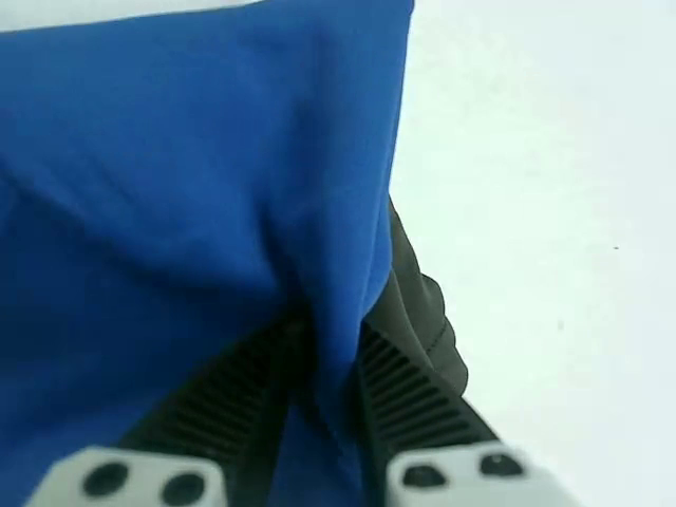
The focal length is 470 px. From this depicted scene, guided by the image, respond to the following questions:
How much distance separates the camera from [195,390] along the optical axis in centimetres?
9.7

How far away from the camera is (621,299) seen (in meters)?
0.223

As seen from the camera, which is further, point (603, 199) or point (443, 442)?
point (603, 199)

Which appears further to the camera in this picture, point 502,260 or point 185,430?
point 502,260

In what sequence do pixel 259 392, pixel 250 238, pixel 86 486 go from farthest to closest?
pixel 250 238
pixel 259 392
pixel 86 486

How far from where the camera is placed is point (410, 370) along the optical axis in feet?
0.341

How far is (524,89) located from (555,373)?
128mm

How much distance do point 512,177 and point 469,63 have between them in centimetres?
5.2

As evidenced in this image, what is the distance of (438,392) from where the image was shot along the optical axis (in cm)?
9.5

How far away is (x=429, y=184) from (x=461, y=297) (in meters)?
0.051

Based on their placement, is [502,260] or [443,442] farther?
[502,260]

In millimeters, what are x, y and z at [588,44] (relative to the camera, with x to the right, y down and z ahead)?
(109, -95, 216)

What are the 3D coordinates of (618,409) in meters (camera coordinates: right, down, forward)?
(0.127, 0.073, 0.224)

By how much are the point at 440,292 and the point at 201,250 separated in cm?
9.8

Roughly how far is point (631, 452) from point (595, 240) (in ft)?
0.338

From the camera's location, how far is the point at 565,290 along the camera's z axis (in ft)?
0.712

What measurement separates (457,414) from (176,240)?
0.316 ft

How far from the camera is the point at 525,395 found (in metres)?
0.213

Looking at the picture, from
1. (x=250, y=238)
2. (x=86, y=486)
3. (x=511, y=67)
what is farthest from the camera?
(x=511, y=67)

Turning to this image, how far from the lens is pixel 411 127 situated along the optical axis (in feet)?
0.654

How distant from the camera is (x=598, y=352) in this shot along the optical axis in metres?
0.221

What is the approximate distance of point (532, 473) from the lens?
0.075 m

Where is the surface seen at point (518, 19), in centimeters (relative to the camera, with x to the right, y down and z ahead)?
(7.4, -10.2, 20.9)
